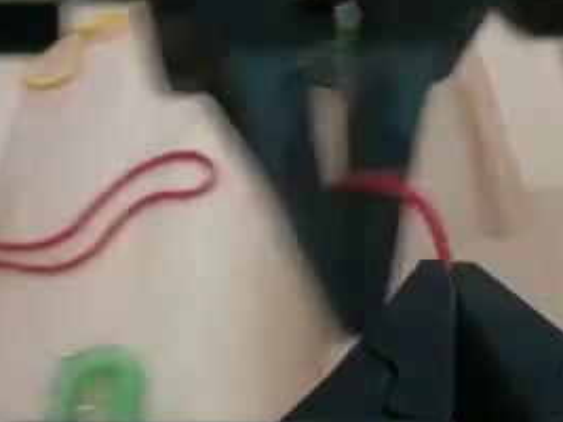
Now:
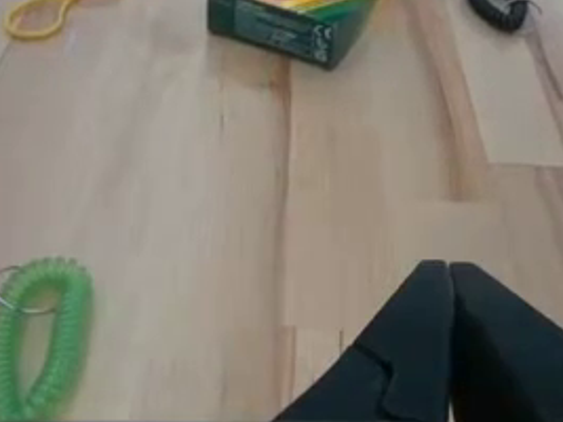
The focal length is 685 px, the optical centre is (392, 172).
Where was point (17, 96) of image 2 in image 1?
[40, 156]
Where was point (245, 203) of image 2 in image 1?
[281, 261]
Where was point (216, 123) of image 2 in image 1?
[243, 169]
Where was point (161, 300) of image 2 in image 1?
[209, 379]
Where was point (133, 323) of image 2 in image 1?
[185, 407]
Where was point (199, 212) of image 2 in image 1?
[236, 275]
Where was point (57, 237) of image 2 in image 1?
[99, 316]
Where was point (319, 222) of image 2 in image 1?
hidden
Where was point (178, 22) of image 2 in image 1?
hidden
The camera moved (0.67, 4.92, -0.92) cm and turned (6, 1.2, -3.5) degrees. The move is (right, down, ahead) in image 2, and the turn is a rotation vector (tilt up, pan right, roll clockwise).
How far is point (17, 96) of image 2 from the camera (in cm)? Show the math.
Same point in image 1: (40, 156)
Lens distortion: small
Corrected for the turn = (40, 156) rotated by (-6, -1.2, 3.5) degrees = (21, 206)
Shift in y = 206 - 96 = 110 px
Pixels from centre = 206 - 172 = 34 px
Depth = (focal length × move down - pixels from centre × move ahead) / shift = (685 × 4.92 - 34 × (-0.92)) / 110 = (3370.2 - (-31.28)) / 110 = 3401.48 / 110 = 30.9 cm
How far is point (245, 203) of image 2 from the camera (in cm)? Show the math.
Same point in image 1: (281, 261)
Lens distortion: small
Corrected for the turn = (281, 261) rotated by (-6, -1.2, 3.5) degrees = (256, 328)
Shift in y = 328 - 203 = 125 px
Pixels from centre = 328 - 172 = 156 px
Depth = (focal length × move down - pixels from centre × move ahead) / shift = (685 × 4.92 - 156 × (-0.92)) / 125 = (3370.2 - (-143.52)) / 125 = 3513.72 / 125 = 28.1 cm
